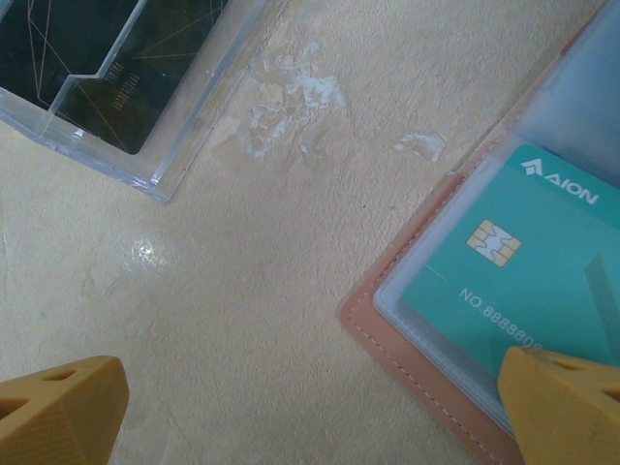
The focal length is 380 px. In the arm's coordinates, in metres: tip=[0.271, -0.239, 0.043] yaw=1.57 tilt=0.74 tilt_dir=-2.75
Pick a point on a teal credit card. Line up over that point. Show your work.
Teal credit card: at (523, 252)
Going straight down, the gripper lands at: (337, 356)
Error right in the image: about 0.054 m
Error up in the image: about 0.029 m
Image right, in the arm's axes = (cos(yaw), sin(yaw)) = (cos(1.57), sin(1.57)) = (0.001, 1.000)
Image up, in the arm's axes = (-sin(yaw), cos(yaw)) = (-1.000, 0.001)
Move = error right * image right + error up * image up = 0.054 * (0.001, 1.000) + 0.029 * (-1.000, 0.001) = (-0.029, 0.054) m
New position = tip + move = (0.271, -0.239) + (-0.029, 0.054) = (0.242, -0.185) m
Distance to move = sqrt((-0.029)^2 + 0.054^2) = 0.061 m
Lined up before moving (within 0.02 m)? 0.061 >= 0.02, so no
